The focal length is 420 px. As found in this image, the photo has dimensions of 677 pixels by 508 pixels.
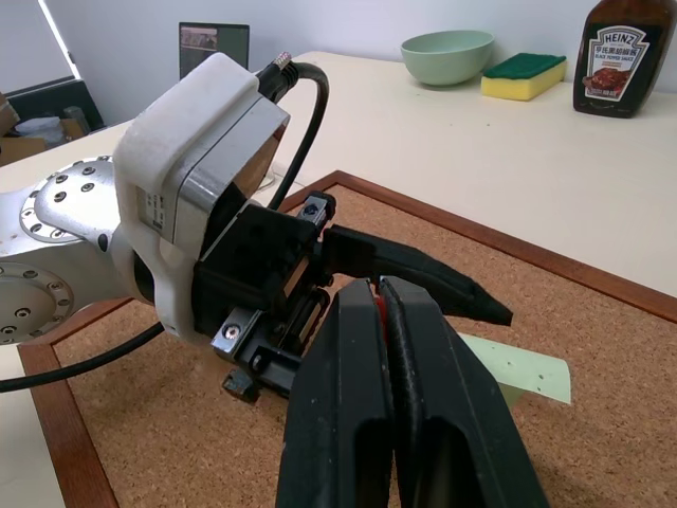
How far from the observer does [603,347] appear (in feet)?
0.689

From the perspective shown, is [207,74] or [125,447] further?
[125,447]

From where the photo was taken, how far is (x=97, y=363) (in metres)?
0.210

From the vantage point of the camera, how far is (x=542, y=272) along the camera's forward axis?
0.852 feet

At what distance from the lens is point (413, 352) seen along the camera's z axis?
6.8 centimetres

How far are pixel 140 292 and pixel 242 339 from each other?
7.4 centimetres

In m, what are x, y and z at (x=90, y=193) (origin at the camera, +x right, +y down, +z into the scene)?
(-0.105, -0.026, 0.178)

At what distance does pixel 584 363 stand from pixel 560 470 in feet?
0.195

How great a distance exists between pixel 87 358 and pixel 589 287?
310mm

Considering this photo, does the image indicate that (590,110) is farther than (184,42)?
No

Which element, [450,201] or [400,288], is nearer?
[400,288]

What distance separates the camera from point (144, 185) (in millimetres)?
100

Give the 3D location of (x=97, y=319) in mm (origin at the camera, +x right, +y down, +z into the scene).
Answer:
(-164, 45, 288)

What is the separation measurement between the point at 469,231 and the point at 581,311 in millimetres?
94

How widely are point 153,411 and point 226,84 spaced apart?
183 millimetres

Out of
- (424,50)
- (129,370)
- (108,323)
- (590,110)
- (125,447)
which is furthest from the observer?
(424,50)

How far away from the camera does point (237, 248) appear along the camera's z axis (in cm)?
14.9

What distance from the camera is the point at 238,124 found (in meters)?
0.109

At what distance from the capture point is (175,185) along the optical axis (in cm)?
10.0

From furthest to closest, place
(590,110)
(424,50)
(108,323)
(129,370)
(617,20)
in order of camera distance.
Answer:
(424,50)
(590,110)
(617,20)
(108,323)
(129,370)

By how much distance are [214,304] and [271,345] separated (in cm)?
2.6

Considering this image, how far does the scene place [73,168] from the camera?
0.614 ft

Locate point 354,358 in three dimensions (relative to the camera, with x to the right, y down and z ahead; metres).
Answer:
(0.003, 0.016, 0.066)
